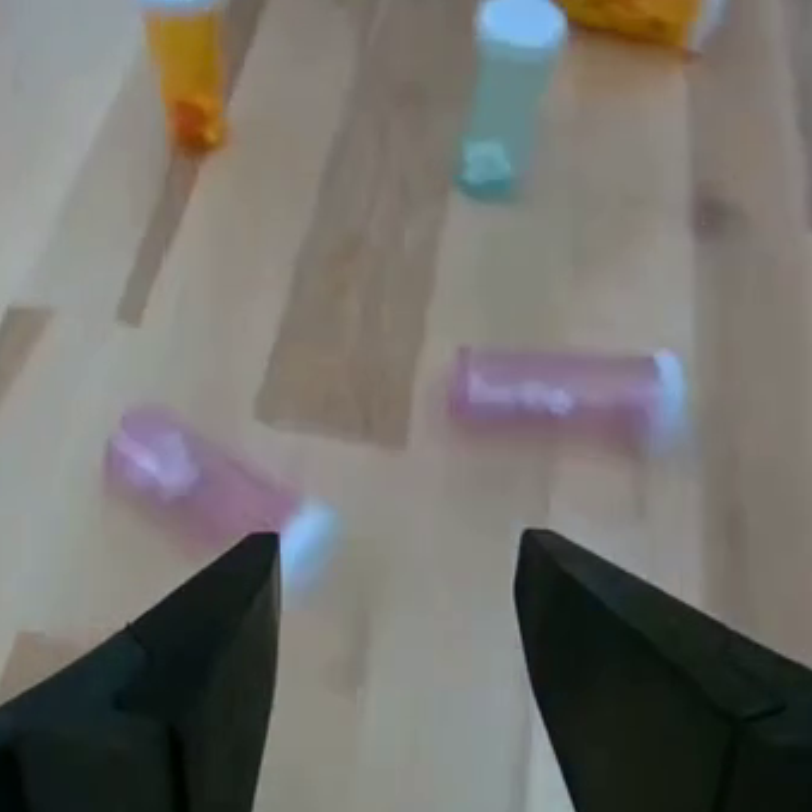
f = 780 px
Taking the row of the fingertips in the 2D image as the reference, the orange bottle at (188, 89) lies above it.
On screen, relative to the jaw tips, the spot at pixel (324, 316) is higher.
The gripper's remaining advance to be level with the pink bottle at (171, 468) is 11.2 cm.
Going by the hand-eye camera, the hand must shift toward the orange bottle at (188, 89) up.
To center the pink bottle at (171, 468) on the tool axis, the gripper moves 5.7 cm to the left and 3.3 cm down.
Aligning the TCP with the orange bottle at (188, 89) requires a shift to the left.
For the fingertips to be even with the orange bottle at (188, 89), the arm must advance 19.6 cm.
